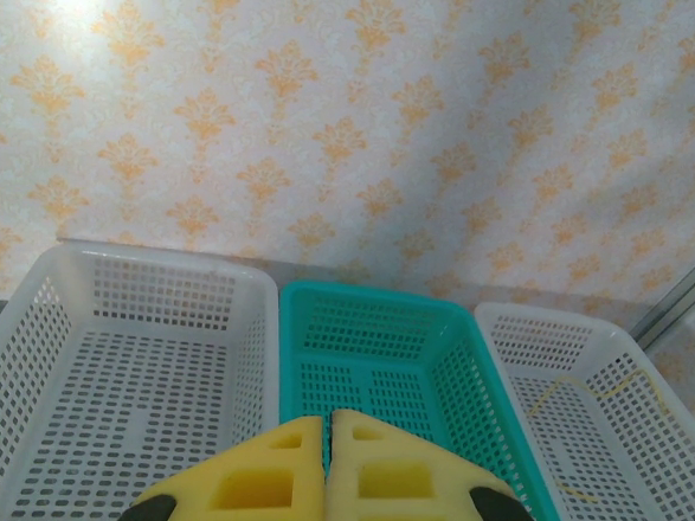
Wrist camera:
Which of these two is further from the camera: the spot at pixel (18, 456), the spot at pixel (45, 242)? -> The spot at pixel (45, 242)
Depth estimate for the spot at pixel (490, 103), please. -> 51.1 cm
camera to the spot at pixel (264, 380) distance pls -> 45.8 cm
